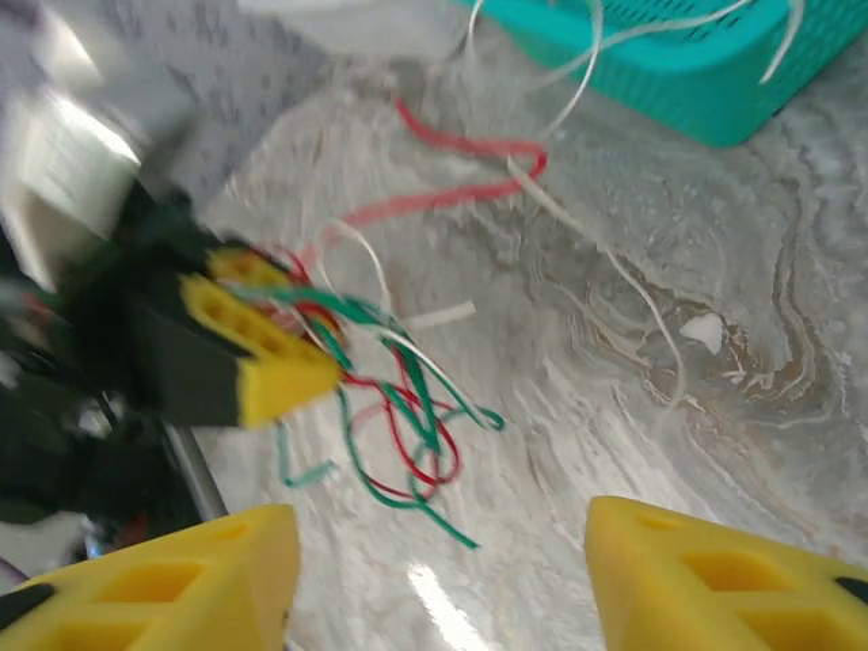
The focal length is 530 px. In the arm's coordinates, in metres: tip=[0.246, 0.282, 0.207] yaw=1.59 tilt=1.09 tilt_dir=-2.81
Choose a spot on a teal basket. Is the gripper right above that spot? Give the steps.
Teal basket: at (709, 57)
Spot straight below the gripper: (658, 599)
Gap right in the picture ≈ 0.082 m
Gap up in the picture ≈ 0.174 m
Picture right, in the arm's axes = (cos(yaw), sin(yaw)) = (cos(1.59), sin(1.59)) = (-0.019, 1.000)
Picture up, in the arm's axes = (-sin(yaw), cos(yaw)) = (-1.000, -0.019)
Move = gap right * picture right + gap up * picture up = 0.082 * (-0.019, 1.000) + 0.174 * (-1.000, -0.019) = (-0.176, 0.079) m
New position = tip + move = (0.246, 0.282) + (-0.176, 0.079) = (0.070, 0.361) m
Distance to move = sqrt((-0.176)^2 + 0.079^2) = 0.193 m
Lined up (within 0.02 m)? 0.193 >= 0.02, so no
